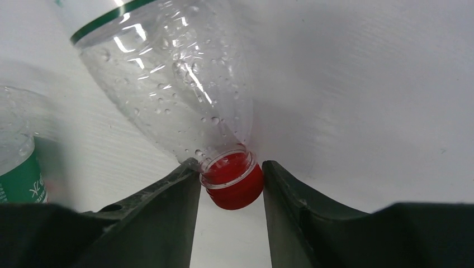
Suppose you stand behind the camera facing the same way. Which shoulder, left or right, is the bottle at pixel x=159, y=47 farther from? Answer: right
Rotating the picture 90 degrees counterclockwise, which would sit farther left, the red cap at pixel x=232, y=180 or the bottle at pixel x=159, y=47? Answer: the bottle
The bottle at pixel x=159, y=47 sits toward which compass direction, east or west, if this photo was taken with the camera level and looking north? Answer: west
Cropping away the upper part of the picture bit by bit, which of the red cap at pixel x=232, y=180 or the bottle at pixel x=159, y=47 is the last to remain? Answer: the red cap
